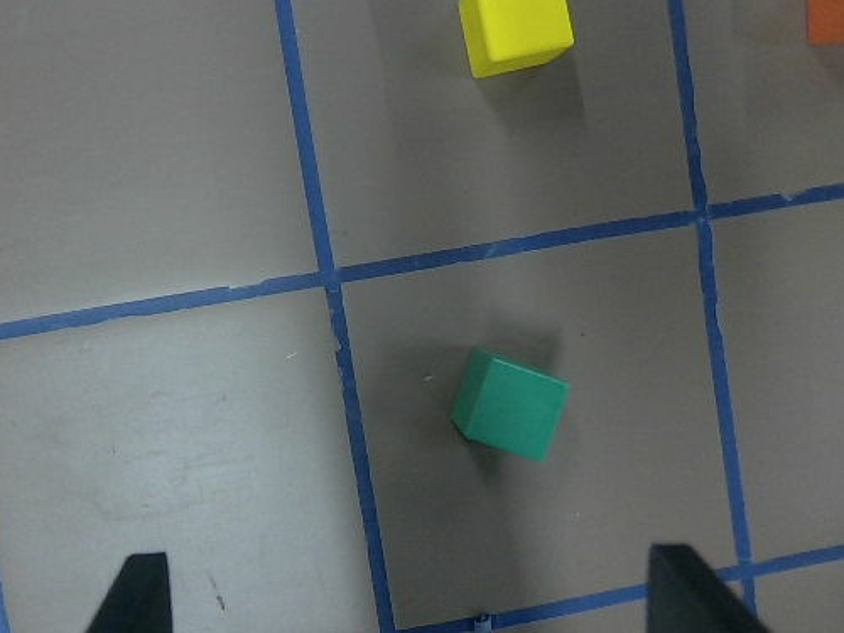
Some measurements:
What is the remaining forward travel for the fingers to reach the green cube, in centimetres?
28.3 centimetres.

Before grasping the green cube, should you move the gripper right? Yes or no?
Yes.

